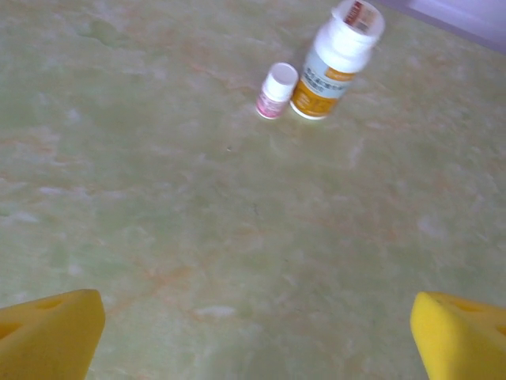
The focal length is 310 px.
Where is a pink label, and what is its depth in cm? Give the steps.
Pixel: (272, 106)
Opposite edges: (257, 102), (281, 111)
Apparent size = √((281 - 257)² + (111 - 102)²) = 26 px
True size ≈ 2.5 cm
Depth = focal length · true size / apparent size = 310 · 2.5 / 26 = 29.8 cm
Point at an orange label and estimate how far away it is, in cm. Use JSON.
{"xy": [317, 100], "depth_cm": 29.6}
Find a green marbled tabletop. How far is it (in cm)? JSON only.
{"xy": [198, 222], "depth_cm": 25.9}
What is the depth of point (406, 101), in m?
0.366
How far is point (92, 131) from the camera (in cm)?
26.8
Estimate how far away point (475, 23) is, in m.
0.436
